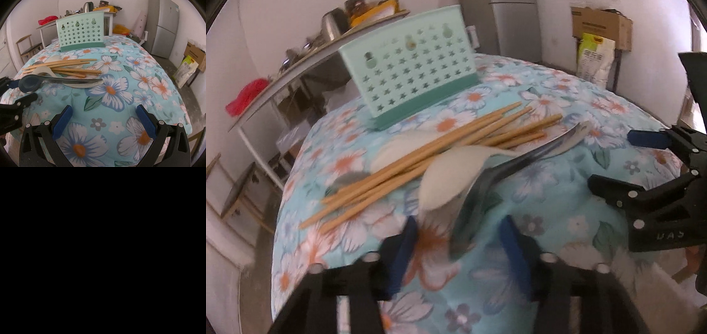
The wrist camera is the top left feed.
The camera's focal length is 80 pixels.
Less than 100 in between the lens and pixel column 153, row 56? Yes.
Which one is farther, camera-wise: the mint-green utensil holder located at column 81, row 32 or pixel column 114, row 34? pixel column 114, row 34
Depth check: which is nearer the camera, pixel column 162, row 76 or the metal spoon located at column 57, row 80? metal spoon located at column 57, row 80
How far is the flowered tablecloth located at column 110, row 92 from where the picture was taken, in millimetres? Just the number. 124
